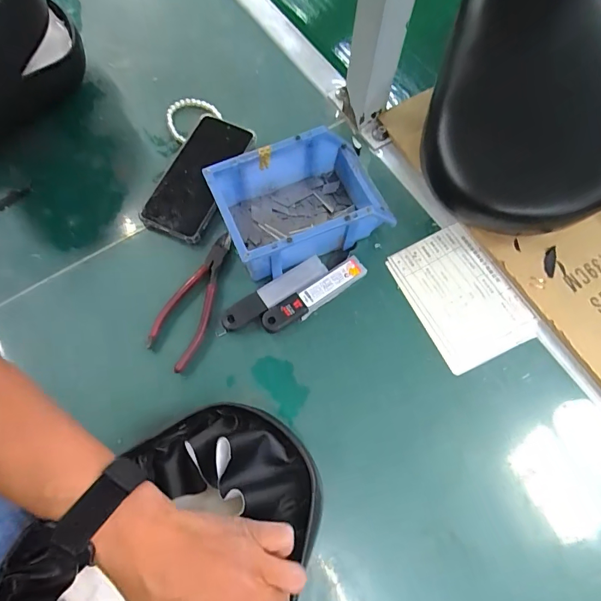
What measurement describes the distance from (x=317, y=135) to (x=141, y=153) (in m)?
0.238

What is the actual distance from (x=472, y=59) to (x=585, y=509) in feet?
1.532

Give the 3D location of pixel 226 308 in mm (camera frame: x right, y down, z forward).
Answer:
(-81, 9, 455)

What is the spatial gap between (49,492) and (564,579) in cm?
44.5

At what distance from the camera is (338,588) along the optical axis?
14.90 inches

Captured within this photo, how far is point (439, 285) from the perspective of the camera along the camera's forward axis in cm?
47.7

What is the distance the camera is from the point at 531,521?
1.333ft

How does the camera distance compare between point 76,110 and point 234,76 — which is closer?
point 76,110

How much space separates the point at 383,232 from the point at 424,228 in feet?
0.169

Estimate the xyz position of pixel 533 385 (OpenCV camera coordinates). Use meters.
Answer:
(0.242, 0.088, 0.438)

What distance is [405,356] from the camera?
1.471 feet

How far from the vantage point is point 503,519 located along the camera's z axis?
1.335 ft

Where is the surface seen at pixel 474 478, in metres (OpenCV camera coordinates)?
(0.173, 0.178, 0.418)

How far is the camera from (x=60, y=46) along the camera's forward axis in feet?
1.745

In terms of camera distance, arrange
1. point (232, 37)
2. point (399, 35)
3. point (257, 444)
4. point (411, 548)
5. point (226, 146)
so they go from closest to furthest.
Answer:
point (257, 444) < point (411, 548) < point (399, 35) < point (226, 146) < point (232, 37)

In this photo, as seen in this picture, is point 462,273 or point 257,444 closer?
point 257,444

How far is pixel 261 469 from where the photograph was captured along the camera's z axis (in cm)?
33.9

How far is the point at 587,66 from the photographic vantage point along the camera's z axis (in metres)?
0.441

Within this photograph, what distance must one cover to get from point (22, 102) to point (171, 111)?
17.4cm

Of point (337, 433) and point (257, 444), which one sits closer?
point (257, 444)

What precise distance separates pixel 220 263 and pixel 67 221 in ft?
0.664

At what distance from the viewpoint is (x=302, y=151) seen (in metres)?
0.471

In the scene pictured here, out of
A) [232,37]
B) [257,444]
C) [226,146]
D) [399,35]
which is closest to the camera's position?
[257,444]
